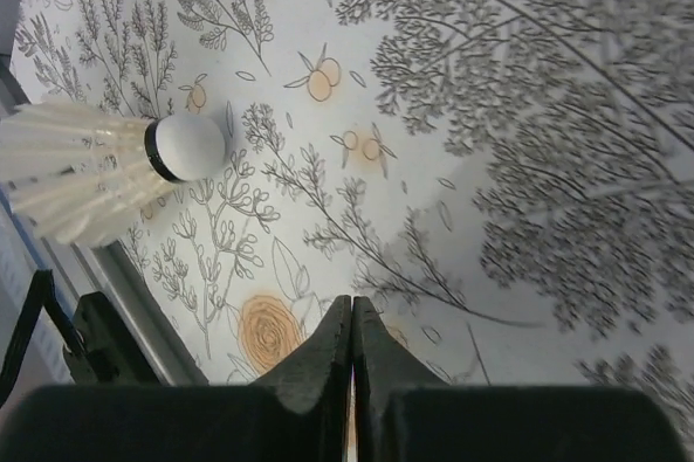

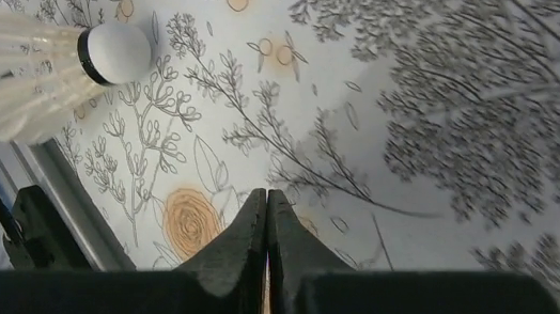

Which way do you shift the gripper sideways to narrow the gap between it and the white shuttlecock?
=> Left
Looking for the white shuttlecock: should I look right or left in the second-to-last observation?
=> Left
